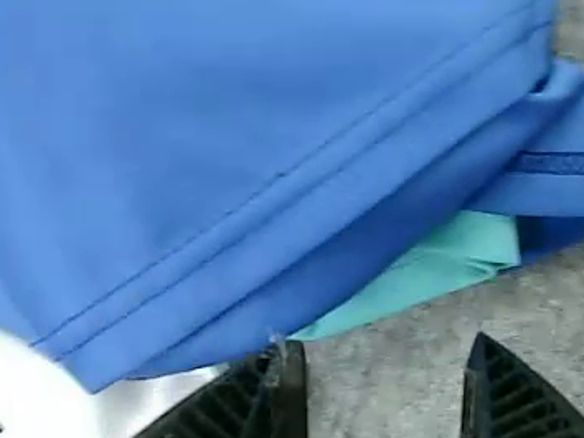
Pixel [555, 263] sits 0.20m from the camera.
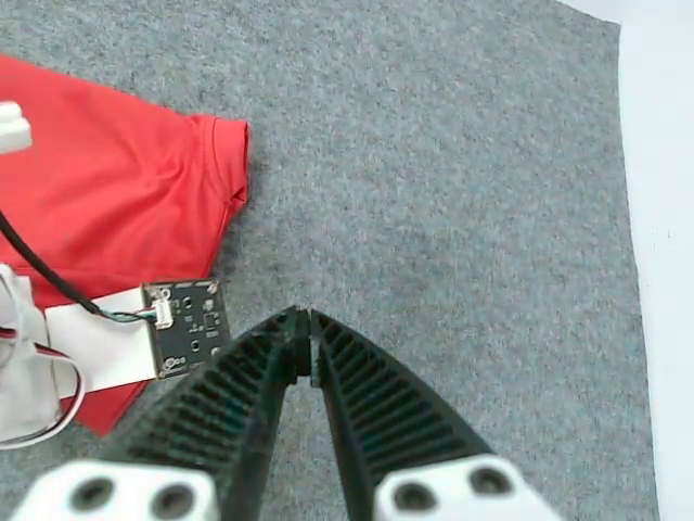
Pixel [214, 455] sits 0.08m from the camera.
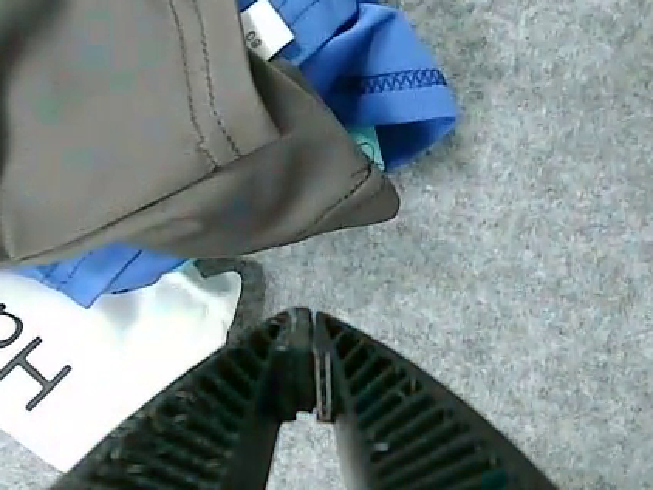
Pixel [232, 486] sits 0.09m from the camera.
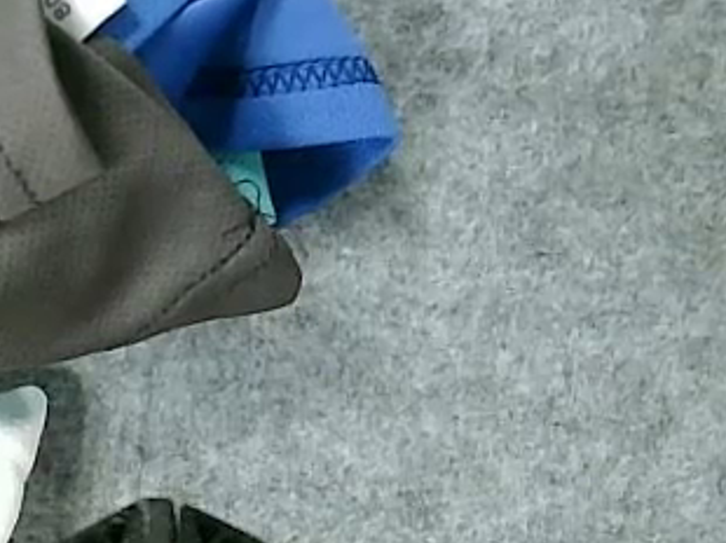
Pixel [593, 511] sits 0.26m from the camera.
